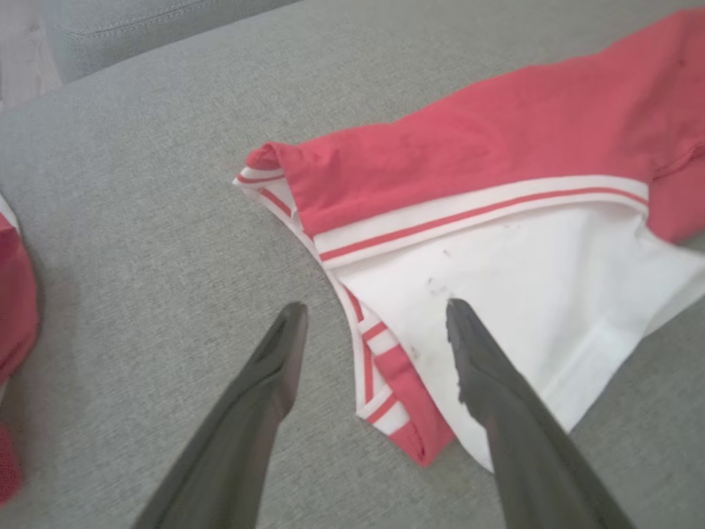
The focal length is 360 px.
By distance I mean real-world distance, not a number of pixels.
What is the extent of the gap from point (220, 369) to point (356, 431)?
0.066m

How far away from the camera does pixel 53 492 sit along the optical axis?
0.464 ft

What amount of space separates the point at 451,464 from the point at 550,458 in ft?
0.318

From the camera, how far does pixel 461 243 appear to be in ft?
0.527

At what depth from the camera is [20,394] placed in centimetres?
16.0

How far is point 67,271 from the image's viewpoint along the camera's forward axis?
188 millimetres

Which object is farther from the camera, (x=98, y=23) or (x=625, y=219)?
(x=98, y=23)

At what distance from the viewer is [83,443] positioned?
14.9 centimetres

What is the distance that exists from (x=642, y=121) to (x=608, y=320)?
0.115 m

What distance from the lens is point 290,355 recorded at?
0.085 meters

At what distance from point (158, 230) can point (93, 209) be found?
4.5 centimetres

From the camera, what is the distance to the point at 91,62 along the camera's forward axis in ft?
1.361

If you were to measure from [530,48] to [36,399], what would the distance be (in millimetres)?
357

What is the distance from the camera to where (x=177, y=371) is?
161mm

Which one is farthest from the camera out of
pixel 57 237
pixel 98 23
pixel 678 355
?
pixel 98 23

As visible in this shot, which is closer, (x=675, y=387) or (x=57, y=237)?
(x=675, y=387)

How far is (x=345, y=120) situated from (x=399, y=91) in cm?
4.3

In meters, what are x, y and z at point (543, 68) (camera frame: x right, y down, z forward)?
(0.109, -0.112, 0.200)

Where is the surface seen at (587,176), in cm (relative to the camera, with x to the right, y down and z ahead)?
(10.8, -4.0, 15.8)

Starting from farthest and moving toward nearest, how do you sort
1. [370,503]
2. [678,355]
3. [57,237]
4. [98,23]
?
[98,23] > [57,237] > [678,355] > [370,503]

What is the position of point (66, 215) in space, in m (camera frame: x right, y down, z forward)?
(-0.160, -0.027, 0.207)

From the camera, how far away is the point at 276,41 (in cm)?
28.6

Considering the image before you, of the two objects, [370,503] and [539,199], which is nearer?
[370,503]
